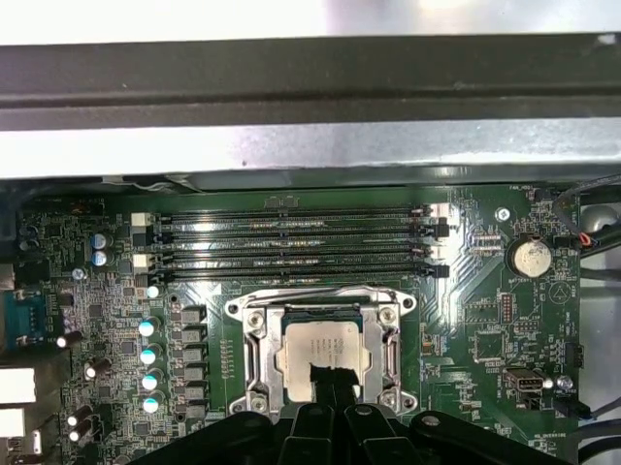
The cpu at (325, 352) is at a depth of 204 millimeters.
Going straight from the point at (503, 295) to the point at (505, 383) covers 50 millimeters.
As far as I can tell, the round coin battery at (531, 256) is 204 millimeters from the camera.
The vector from the cpu at (325, 352) to the round coin battery at (531, 256) has a length of 121 millimeters.
The distance between the lens and the point at (536, 380) is 202 millimeters.
